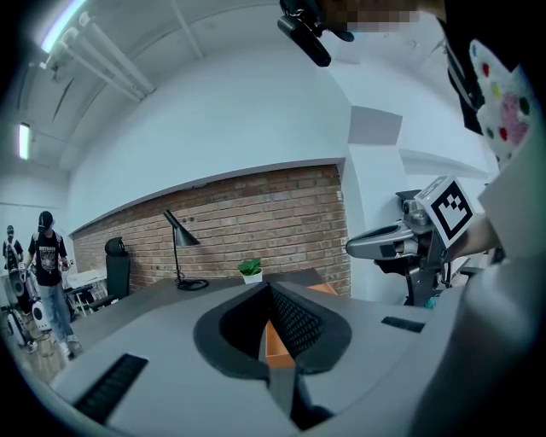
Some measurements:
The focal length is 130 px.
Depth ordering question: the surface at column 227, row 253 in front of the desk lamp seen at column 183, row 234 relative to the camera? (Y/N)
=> N
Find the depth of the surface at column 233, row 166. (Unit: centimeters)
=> It's about 72.1 cm away.
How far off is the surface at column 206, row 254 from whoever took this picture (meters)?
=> The depth is 0.867 m.
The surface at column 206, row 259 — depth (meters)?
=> Approximately 0.867 m.
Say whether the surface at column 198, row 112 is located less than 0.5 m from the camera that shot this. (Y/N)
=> N
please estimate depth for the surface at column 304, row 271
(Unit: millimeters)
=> About 801 mm.
